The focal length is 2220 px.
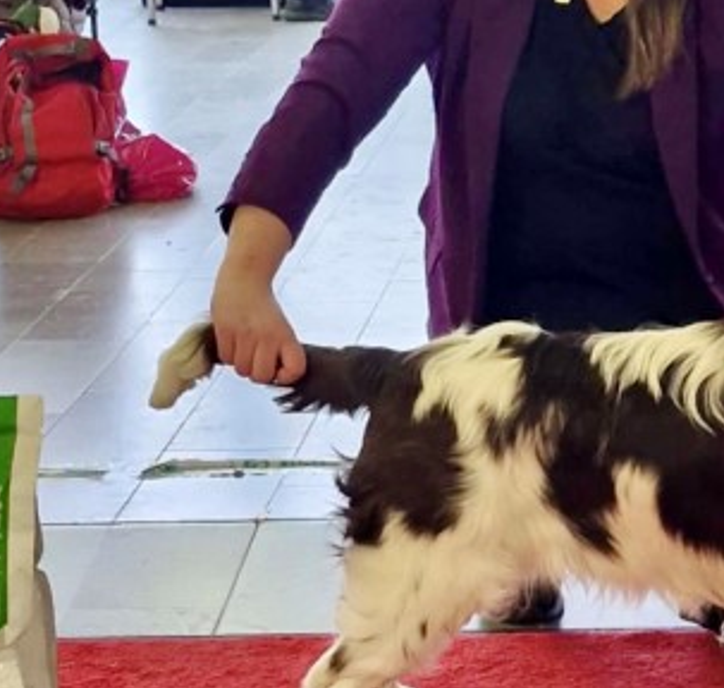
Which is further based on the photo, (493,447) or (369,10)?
(369,10)

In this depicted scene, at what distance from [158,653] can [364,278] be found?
85.3 inches

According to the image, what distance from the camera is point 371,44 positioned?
2672 mm

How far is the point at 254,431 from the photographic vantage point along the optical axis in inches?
150

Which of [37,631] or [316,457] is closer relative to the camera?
[37,631]

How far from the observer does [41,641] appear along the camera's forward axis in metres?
2.12

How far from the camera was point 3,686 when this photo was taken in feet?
6.35

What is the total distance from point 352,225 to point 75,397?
1.50 m

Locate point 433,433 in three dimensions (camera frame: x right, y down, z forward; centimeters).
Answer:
(7, 9, 228)

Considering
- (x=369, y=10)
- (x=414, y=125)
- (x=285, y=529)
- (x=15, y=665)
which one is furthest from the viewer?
(x=414, y=125)

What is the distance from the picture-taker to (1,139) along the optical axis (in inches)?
221

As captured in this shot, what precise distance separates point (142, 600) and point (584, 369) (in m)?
1.00

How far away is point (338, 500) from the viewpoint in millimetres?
3398

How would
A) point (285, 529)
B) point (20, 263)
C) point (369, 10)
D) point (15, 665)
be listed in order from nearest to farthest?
1. point (15, 665)
2. point (369, 10)
3. point (285, 529)
4. point (20, 263)

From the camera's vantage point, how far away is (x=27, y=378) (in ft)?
13.8

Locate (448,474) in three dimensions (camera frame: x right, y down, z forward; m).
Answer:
(0.09, 0.13, 2.27)

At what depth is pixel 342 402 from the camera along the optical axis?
2.35 m

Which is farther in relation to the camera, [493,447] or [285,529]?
[285,529]

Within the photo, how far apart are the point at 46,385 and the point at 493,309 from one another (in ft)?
4.75

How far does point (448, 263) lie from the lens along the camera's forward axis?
115 inches

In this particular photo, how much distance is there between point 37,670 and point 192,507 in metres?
1.35

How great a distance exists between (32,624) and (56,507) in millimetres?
1407

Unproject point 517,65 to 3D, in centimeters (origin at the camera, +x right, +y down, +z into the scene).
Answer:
(19, -35, 277)
